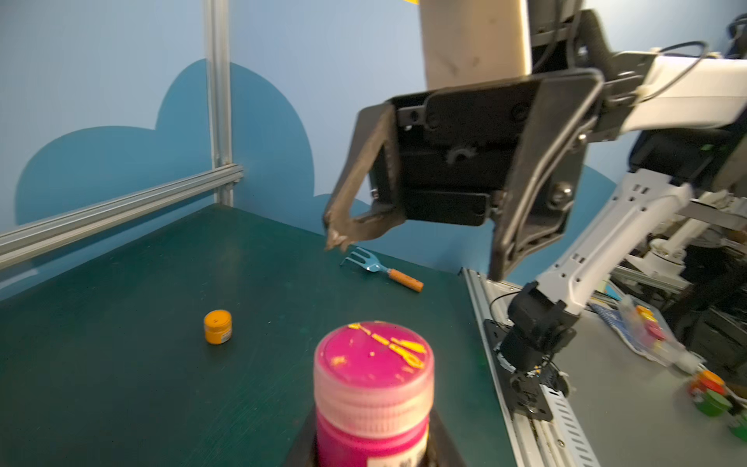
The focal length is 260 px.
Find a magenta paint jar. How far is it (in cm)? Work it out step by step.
Location: (372, 359)
Edges: (314, 394), (433, 394)
Size in the image = 433 − 314 = 119 px
Real size ≈ 3.0 cm
Depth = focal length × real size ÷ size in the image = 260 × 3.0 ÷ 119 = 6.6 cm
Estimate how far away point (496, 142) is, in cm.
13.4
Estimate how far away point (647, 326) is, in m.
0.624
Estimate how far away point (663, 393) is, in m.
0.529
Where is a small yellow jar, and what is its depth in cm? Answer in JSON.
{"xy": [219, 326], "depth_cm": 35.3}
